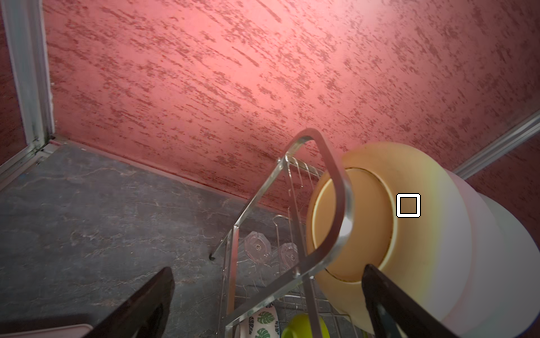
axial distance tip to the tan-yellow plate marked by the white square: 72 millimeters.
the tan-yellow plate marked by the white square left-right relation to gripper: Right.
